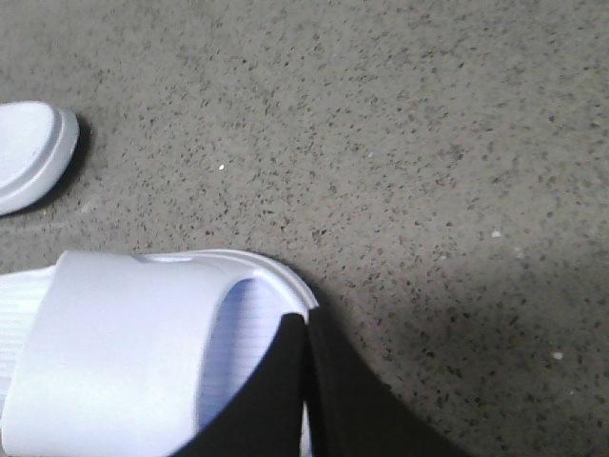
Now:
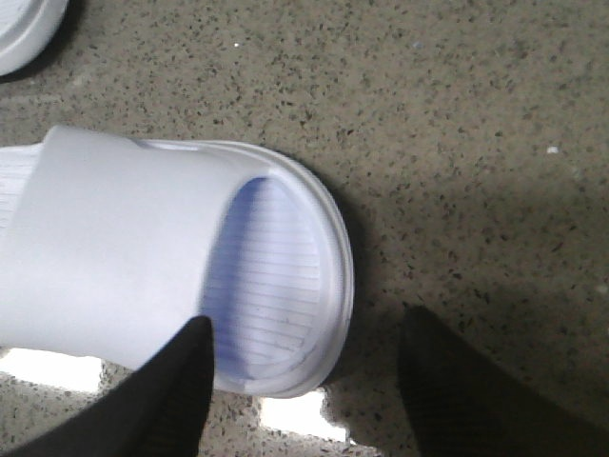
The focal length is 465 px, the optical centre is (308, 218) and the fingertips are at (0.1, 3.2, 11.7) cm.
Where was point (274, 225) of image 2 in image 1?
[262, 321]
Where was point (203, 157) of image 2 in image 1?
[195, 266]
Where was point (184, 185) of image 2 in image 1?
[179, 292]
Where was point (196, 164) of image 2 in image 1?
[189, 273]
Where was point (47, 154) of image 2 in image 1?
[59, 276]
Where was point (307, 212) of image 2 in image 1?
[290, 307]
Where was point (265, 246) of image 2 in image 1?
[255, 341]
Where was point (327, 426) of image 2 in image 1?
out of view
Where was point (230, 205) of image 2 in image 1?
[221, 306]
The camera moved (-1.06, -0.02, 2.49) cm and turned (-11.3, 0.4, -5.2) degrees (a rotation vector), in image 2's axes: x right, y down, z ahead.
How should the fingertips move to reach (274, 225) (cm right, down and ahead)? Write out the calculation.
Same point in image 1: (262, 321)
Lens distortion: small
Corrected for the turn = (262, 321) rotated by (11.3, -0.4, 5.2) degrees = (255, 223)
Parallax in x = 255 - 274 = -19 px
Pixels from centre = 255 - 308 = -53 px
Depth = (focal length × move right - pixels from centre × move ahead) / parallax = (465 × (-1.06) - (-53) × 2.49) / (-19) = (-492.9 - (-131.97)) / (-19) = -360.93 / (-19) = 19.0 cm
Right of the camera = (x - centre x) × depth / focal length = (274 - 308) × 19.0 / 465 = -1.4 cm
Down from the camera = (y - centre y) × depth / focal length = (225 - 218) × 19.0 / 465 = 0.3 cm
From the fingertips = (right, down, depth) - fingertips = (-1.4, 0.3, 19.0) - (0.1, 3.2, 11.7) = (-1.5, -2.9, 7.3) cm
Between the fingers? no
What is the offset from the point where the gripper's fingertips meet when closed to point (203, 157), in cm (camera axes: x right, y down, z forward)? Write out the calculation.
Same point in image 1: (195, 266)
Lens distortion: small
Corrected for the turn = (195, 266) rotated by (11.3, -0.4, 5.2) degrees = (192, 163)
Parallax in x = 192 - 203 = -11 px
Pixels from centre = 192 - 308 = -116 px
Depth = (focal length × move right - pixels from centre × move ahead) / parallax = (465 × (-1.06) - (-116) × 2.49) / (-11) = (-492.9 - (-288.84)) / (-11) = -204.06 / (-11) = 18.6 cm
Right of the camera = (x - centre x) × depth / focal length = (203 - 308) × 18.6 / 465 = -4.2 cm
Down from the camera = (y - centre y) × depth / focal length = (157 - 218) × 18.6 / 465 = -2.4 cm
From the fingertips = (right, down, depth) - fingertips = (-4.2, -2.4, 18.6) - (0.1, 3.2, 11.7) = (-4.3, -5.6, 6.9) cm
Between the fingers? no
